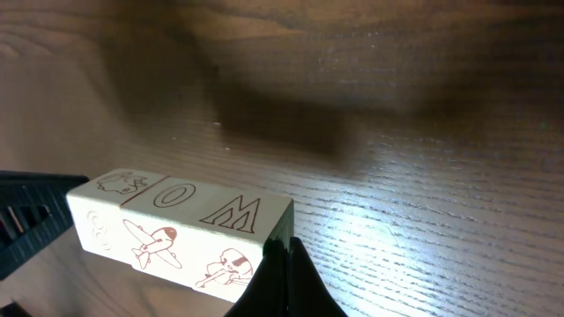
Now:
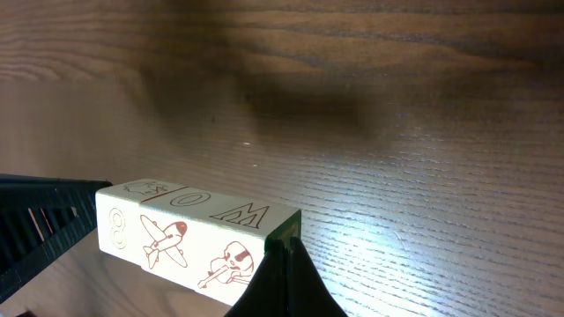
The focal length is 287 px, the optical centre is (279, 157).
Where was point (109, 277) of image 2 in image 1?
[87, 270]
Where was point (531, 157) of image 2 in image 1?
[561, 133]
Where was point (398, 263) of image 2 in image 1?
[391, 261]
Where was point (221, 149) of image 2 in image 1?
[190, 130]
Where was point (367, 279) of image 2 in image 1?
[356, 278]
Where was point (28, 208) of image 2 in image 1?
moved
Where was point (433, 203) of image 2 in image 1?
[433, 192]
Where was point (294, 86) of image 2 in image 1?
[268, 53]
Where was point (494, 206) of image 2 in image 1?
[509, 195]
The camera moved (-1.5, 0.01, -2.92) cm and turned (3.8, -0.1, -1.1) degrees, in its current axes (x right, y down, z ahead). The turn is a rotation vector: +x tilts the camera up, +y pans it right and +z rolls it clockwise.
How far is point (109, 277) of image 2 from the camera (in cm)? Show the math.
Match in image 1: (87, 270)
Lens distortion: small
Without the rotation = (87, 270) rotated by (-3.8, 0.1, 1.1) degrees = (80, 289)
Shift in x = 80 − 109 = -29 px
Pixels from centre = 80 − 279 = -199 px
Depth = (focal length × move right − pixels from centre × move ahead) / shift = (287 × (-1.5) − (-199) × (-2.92)) / (-29) = (-430.5 − 581.08) / (-29) = -1011.58 / (-29) = 34.9 cm
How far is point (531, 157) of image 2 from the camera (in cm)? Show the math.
Match in image 1: (561, 133)
Lens distortion: small
Without the rotation = (561, 133) rotated by (-3.8, 0.1, 1.1) degrees = (561, 157)
Shift in x = 561 − 531 = 30 px
Pixels from centre = 561 − 279 = 282 px
Depth = (focal length × move right − pixels from centre × move ahead) / shift = (287 × (-1.5) − 282 × (-2.92)) / 30 = (-430.5 − (-823.44)) / 30 = 392.94 / 30 = 13.1 cm
